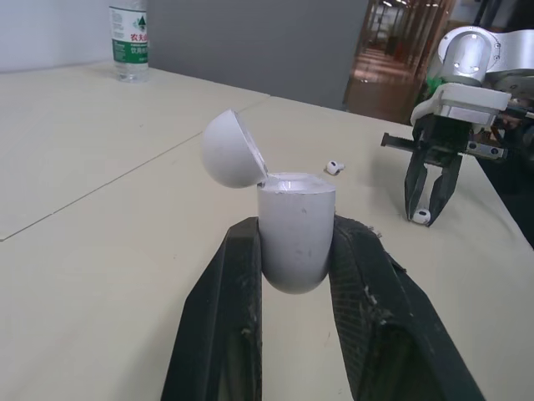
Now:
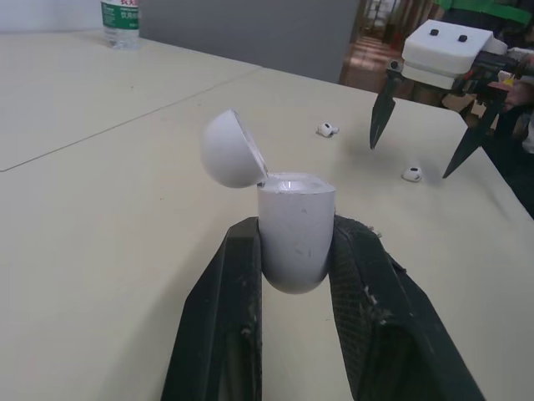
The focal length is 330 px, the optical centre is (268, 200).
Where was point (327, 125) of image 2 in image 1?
[333, 163]
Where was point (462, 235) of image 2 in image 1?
[472, 284]
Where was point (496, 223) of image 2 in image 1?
[506, 268]
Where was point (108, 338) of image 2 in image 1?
out of view
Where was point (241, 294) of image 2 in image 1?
on the gripper
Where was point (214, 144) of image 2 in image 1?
moved
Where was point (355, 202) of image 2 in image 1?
hidden
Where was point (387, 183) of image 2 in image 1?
[395, 227]
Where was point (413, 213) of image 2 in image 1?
[422, 261]
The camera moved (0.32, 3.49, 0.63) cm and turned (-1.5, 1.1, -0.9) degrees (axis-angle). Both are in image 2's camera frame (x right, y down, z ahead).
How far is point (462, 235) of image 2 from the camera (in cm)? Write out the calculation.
Same point in image 1: (472, 284)
Lens distortion: small
Without the rotation = (472, 284) rotated by (1.5, -1.1, 0.9) degrees = (461, 277)
Parallax in y = 277 - 235 = 42 px
Pixels from centre = 277 - 200 = 77 px
Depth = (focal length * move down - pixels from centre * move ahead) / parallax = (330 * 3.49 - 77 * 0.63) / 42 = (1151.7 - 48.51) / 42 = 1103.19 / 42 = 26.3 cm
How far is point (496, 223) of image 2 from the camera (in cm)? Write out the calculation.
Same point in image 1: (506, 268)
Lens distortion: small
Without the rotation = (506, 268) rotated by (1.5, -1.1, 0.9) degrees = (494, 262)
Parallax in y = 262 - 223 = 39 px
Pixels from centre = 262 - 200 = 62 px
Depth = (focal length * move down - pixels from centre * move ahead) / parallax = (330 * 3.49 - 62 * 0.63) / 39 = (1151.7 - 39.06) / 39 = 1112.64 / 39 = 28.5 cm
